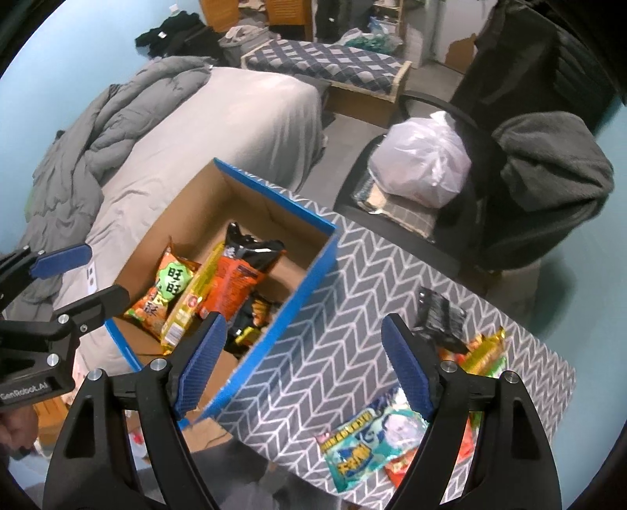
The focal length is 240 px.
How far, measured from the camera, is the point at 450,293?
0.325m

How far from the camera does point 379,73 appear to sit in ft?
3.438

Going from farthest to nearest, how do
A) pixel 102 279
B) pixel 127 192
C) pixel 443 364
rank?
1. pixel 127 192
2. pixel 102 279
3. pixel 443 364

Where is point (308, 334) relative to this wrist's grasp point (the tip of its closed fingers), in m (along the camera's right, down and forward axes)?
(0.006, 0.077, 0.202)

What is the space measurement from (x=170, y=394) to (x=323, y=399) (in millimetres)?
291

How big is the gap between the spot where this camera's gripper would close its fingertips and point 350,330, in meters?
0.220

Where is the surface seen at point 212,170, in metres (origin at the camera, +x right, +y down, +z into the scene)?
(-0.138, -0.128, 0.336)

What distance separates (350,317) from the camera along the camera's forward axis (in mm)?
334

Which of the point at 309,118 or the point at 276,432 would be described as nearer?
the point at 276,432

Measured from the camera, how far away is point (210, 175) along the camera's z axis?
1.112ft

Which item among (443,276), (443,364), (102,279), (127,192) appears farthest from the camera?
(127,192)

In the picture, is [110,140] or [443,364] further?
[110,140]

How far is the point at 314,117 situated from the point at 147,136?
0.865 meters

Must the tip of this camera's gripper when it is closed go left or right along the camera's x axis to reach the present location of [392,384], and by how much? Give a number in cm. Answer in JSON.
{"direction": "right", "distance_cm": 12.6}

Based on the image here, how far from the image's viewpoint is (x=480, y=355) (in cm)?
22.8

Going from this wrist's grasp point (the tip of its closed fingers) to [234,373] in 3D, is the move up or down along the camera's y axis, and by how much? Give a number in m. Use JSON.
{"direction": "down", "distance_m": 0.085}

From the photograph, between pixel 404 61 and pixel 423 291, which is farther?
pixel 404 61

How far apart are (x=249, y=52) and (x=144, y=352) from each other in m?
1.991

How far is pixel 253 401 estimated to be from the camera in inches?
11.90

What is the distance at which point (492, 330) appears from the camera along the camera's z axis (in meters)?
0.292

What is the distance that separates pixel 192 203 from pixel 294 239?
0.172 m

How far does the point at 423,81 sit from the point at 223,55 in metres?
1.727

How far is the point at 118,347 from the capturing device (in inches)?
9.37

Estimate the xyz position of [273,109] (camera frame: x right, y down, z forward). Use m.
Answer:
(-0.125, -0.611, 0.886)

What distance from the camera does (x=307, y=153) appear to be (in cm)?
116.8

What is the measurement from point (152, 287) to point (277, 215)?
223 millimetres

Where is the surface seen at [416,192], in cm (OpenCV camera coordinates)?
(27.9, -15.2, 53.6)
